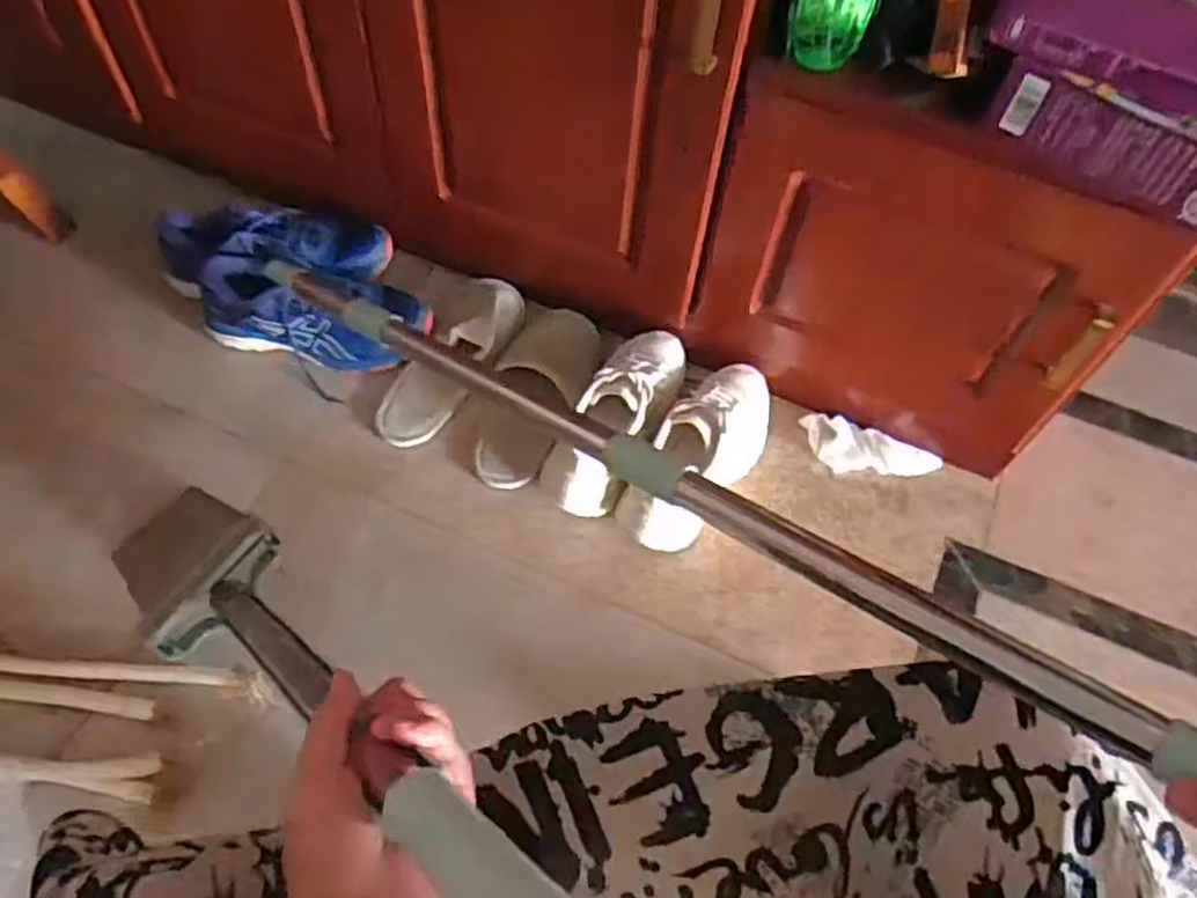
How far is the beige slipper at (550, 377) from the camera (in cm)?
106.8
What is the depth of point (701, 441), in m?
0.965
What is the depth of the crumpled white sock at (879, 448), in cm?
108.0
